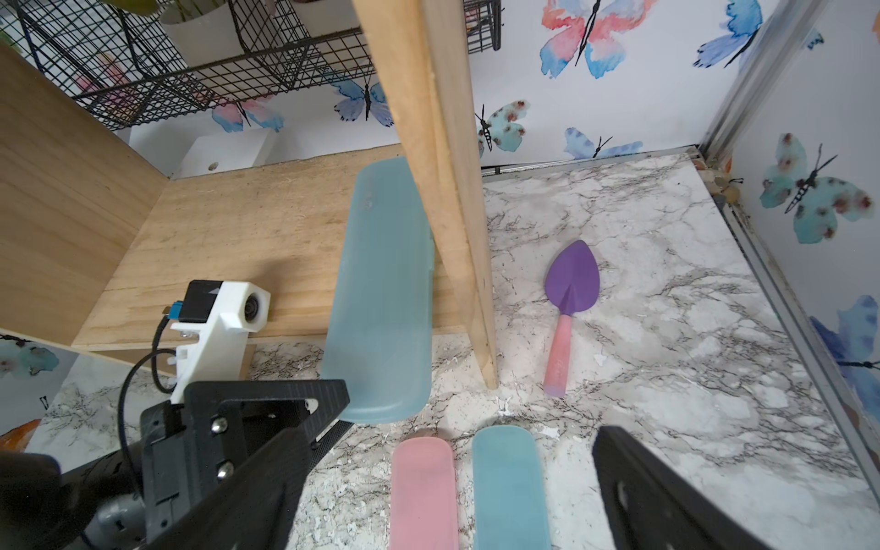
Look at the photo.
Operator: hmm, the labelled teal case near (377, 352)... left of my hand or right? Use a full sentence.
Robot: To grasp the labelled teal case near (377, 352), the jaws have to slide left.
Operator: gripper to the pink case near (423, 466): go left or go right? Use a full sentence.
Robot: Relative to the end effector, the pink case near (423, 466) falls on the left.
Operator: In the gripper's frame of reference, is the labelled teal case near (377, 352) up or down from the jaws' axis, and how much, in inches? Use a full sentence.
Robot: The up/down offset of the labelled teal case near (377, 352) from the tool axis, in gripper coordinates, is 1.7in down.
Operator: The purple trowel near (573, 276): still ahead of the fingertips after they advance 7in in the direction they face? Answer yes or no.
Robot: Yes
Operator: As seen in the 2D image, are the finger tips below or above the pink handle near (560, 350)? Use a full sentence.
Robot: The finger tips appear below the pink handle near (560, 350) in the 2D image.
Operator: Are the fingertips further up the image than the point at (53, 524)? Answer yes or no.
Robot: Yes.
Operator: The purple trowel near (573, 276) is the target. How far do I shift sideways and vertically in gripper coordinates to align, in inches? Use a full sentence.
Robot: To line the gripper up with the purple trowel near (573, 276) in its own frame, it should move 7.4in to the right and 4.6in down.
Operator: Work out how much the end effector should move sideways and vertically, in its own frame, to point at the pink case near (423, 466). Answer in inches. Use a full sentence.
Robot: The sideways and vertical offset from the gripper's axis to the pink case near (423, 466) is 1.0in to the left and 10.5in down.
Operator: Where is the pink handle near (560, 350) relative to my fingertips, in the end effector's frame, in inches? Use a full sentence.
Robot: In the end effector's own frame, reaching the pink handle near (560, 350) takes a move of 5.7in to the right, 6.5in down and 9.6in forward.
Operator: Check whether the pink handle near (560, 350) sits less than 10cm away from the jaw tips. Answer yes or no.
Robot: No
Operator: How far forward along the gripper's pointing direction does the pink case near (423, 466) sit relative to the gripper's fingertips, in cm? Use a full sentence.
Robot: The forward offset of the pink case near (423, 466) from the gripper's fingertips along the tool axis is 16.9cm.
